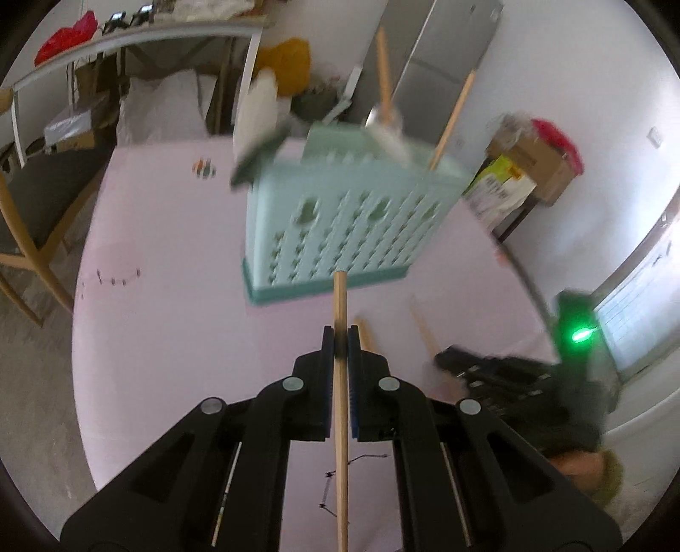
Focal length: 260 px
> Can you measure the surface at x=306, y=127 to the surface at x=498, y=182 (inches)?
Approximately 40.5 inches.
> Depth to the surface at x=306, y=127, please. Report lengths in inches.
Approximately 47.4 inches.
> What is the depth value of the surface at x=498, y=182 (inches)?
Approximately 43.4 inches.
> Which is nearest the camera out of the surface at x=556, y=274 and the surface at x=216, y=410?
The surface at x=216, y=410.
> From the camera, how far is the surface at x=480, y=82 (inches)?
Approximately 53.9 inches.
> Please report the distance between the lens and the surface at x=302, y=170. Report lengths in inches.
Approximately 5.4 inches.
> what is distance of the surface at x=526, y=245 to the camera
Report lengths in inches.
Approximately 53.7 inches.
